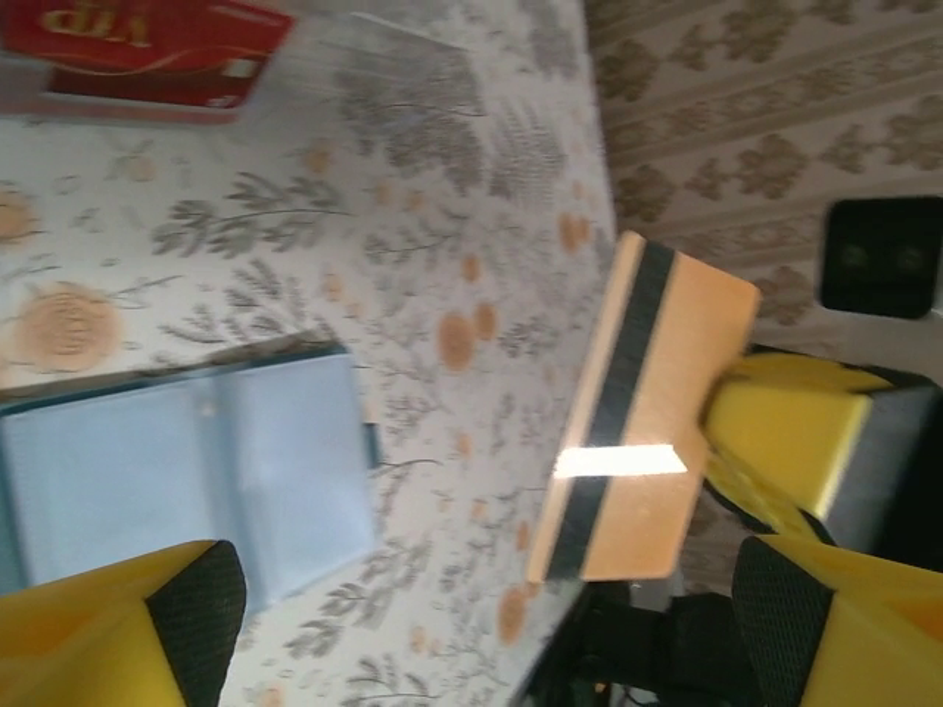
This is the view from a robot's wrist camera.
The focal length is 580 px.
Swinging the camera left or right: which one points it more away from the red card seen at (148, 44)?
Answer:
right
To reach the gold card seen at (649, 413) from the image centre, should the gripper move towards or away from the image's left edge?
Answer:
away from
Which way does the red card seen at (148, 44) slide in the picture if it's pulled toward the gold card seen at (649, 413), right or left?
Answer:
right
